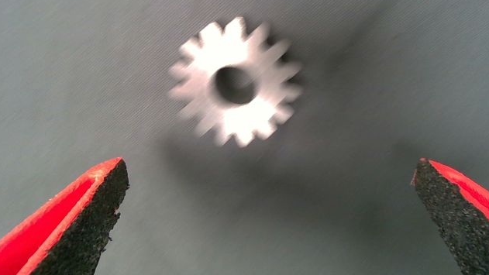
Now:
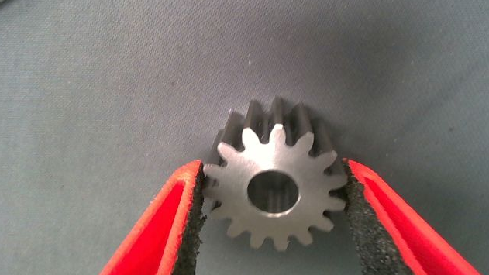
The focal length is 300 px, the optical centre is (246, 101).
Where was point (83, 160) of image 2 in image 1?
[67, 91]
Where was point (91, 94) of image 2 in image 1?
[72, 24]
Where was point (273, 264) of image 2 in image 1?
[246, 183]
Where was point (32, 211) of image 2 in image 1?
[22, 145]
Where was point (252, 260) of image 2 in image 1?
[227, 181]
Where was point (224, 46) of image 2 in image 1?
out of view
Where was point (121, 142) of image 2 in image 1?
[101, 70]
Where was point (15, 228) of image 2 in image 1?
[8, 164]
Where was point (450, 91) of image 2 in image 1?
[391, 1]
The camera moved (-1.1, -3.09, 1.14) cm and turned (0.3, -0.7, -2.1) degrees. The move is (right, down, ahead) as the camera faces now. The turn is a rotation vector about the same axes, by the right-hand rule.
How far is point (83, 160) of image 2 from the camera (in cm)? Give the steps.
In image 1: (67, 91)
Lens distortion: small
With the camera's turn undone = (67, 91) rotated by (-0.3, 0.7, 2.1) degrees = (72, 86)
Disparity in y = 86 - 160 = -74 px
Pixels from centre = 86 - 101 = -15 px
Depth = (focal length × move down - pixels from centre × move ahead) / disparity = (300 × (-3.09) - (-15) × 1.14) / (-74) = (-927 - (-17.1)) / (-74) = -909.9 / (-74) = 12.3 cm
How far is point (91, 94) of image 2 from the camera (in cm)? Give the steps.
In image 1: (72, 24)
Lens distortion: small
With the camera's turn undone = (72, 24) rotated by (-0.3, 0.7, 2.1) degrees = (80, 20)
Disparity in y = 20 - 94 = -74 px
Pixels from centre = 20 - 101 = -81 px
Depth = (focal length × move down - pixels from centre × move ahead) / disparity = (300 × (-3.09) - (-81) × 1.14) / (-74) = (-927 - (-92.34)) / (-74) = -834.66 / (-74) = 11.3 cm
